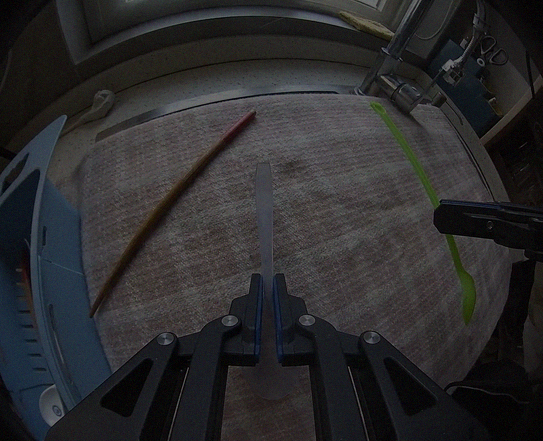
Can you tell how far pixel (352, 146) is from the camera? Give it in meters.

Estimated at 0.178 meters.

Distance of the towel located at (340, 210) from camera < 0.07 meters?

no

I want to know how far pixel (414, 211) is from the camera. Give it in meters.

The camera is 0.165 meters from pixel (414, 211).

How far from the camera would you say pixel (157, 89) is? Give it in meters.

0.226 meters.

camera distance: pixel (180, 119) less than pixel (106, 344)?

no

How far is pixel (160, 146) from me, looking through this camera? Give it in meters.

About 0.155 meters from the camera.

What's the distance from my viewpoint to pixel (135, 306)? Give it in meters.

Estimated at 0.112 meters.

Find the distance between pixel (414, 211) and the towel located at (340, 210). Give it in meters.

0.084 meters

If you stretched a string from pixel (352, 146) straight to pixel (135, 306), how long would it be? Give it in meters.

Just about 0.223 meters.

